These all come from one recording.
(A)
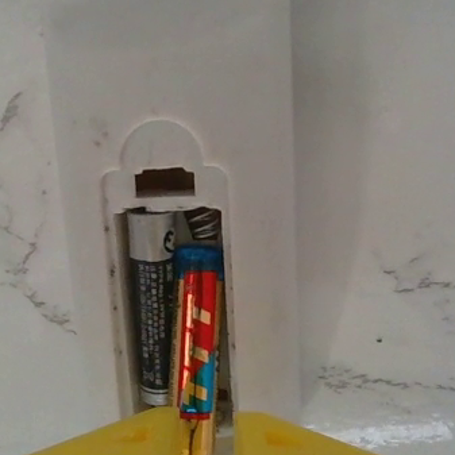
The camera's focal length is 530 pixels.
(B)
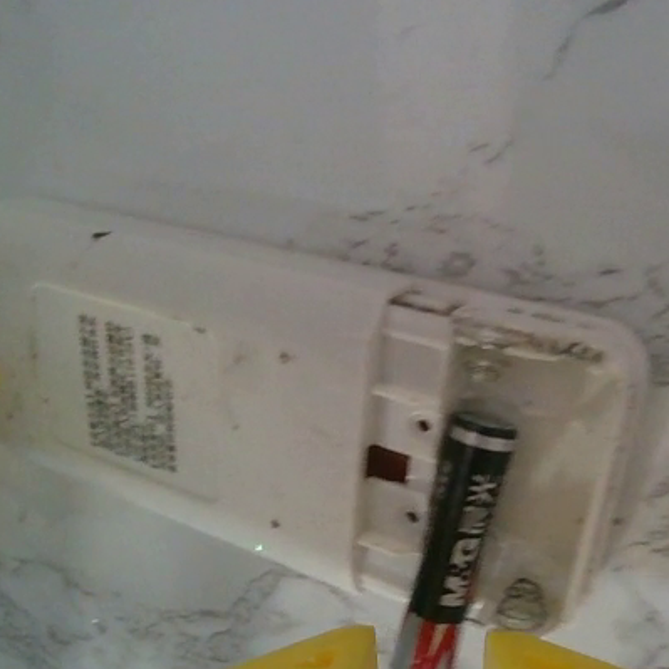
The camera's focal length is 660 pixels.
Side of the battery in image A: left.
